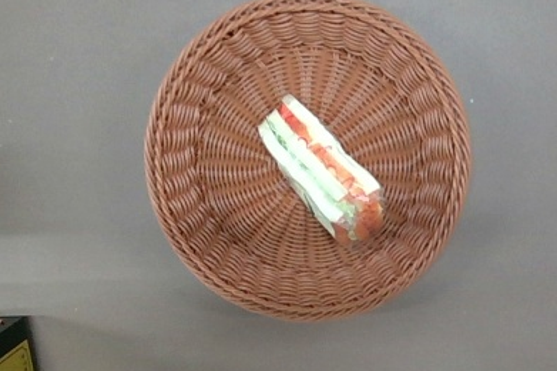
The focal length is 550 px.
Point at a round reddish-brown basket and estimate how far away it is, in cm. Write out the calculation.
Location: (332, 50)
Edge pixels: (152, 116), (465, 195)
Size in pixels = √((465 − 152)² + (195 − 116)²) = 323 px
True size ≈ 28.9 cm
Distance = focal length × true size ÷ size in pixels = 550 × 28.9 ÷ 323 = 49.2 cm
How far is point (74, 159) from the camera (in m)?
0.556
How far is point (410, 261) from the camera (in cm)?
52.3
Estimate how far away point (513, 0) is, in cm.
50.8
